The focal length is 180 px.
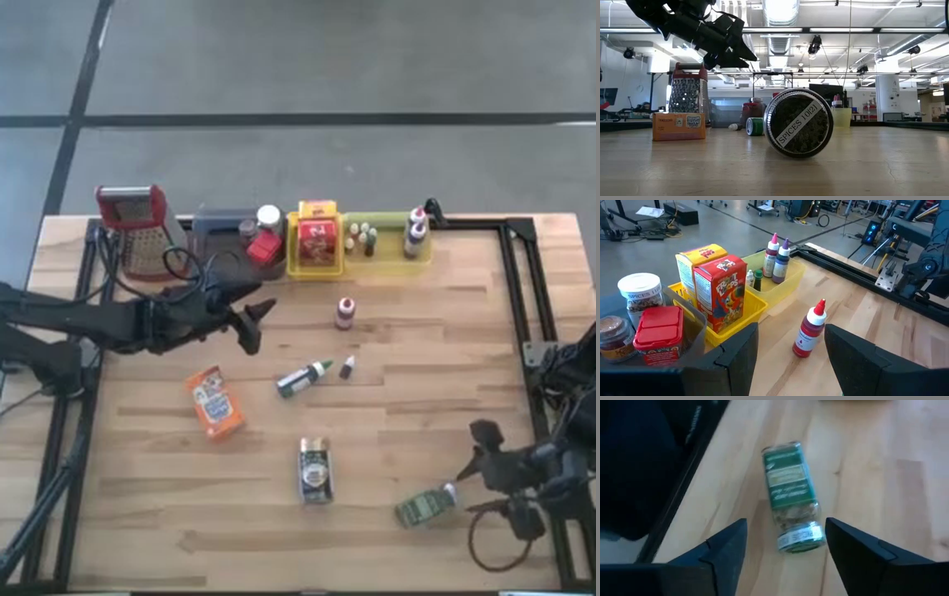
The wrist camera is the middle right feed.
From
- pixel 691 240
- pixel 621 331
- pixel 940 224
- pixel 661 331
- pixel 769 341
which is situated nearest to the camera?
pixel 661 331

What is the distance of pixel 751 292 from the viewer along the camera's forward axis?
1.101 feet

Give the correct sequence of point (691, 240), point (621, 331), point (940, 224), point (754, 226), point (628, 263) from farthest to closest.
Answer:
point (754, 226) > point (691, 240) > point (628, 263) > point (940, 224) > point (621, 331)

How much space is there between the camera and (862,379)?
0.068 meters

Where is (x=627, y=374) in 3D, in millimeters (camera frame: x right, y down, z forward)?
(-29, 15, 35)

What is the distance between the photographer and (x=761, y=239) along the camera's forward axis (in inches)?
117.15

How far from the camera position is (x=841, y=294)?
50.1 cm

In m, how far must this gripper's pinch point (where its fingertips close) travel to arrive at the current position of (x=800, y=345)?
0.196

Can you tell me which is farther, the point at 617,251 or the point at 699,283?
the point at 617,251

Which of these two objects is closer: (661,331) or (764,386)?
(661,331)

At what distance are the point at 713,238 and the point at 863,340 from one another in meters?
2.935

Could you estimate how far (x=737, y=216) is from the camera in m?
3.640

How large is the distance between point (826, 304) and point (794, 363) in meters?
0.202

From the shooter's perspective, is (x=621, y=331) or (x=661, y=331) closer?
(x=661, y=331)

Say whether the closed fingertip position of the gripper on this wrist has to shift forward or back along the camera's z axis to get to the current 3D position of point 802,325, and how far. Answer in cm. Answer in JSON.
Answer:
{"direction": "forward", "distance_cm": 17.1}

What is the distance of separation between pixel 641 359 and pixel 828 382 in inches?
11.26

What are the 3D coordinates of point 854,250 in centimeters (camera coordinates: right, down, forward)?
(149.0, -93.9, 334.5)

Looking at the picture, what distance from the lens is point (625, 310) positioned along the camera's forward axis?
0.880 ft

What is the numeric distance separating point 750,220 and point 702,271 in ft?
12.323

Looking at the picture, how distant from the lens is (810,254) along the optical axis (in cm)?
63.5

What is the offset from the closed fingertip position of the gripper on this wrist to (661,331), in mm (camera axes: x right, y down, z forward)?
(-142, 18, 92)

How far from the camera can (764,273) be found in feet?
1.598

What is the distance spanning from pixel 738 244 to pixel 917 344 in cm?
259.2

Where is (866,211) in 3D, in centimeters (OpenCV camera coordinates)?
(299.9, -294.3, 581.1)

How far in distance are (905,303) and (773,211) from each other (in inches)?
175.75

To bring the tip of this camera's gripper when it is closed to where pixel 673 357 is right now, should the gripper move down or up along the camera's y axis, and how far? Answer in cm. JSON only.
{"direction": "down", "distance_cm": 5.1}

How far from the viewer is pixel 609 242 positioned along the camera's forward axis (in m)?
2.054
